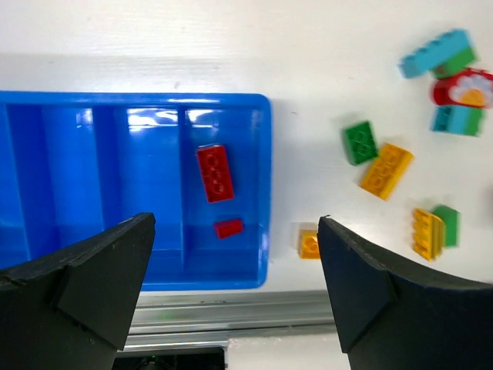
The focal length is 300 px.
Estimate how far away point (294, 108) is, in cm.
36.4
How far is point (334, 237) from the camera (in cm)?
12.0
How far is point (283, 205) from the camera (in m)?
0.390
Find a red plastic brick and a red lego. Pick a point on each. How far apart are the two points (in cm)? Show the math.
Red plastic brick: at (212, 159), depth ≈ 34.5 cm
Red lego: at (470, 89), depth ≈ 33.8 cm
Offset across the image ≈ 30.2 cm
Depth offset = 34.5 − 33.8 = 0.7 cm
Distance = √(offset across the image² + depth offset²) = √(30.2² + 0.7²) = 30.2 cm
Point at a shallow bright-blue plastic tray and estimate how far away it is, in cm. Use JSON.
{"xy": [54, 200], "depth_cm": 36.6}
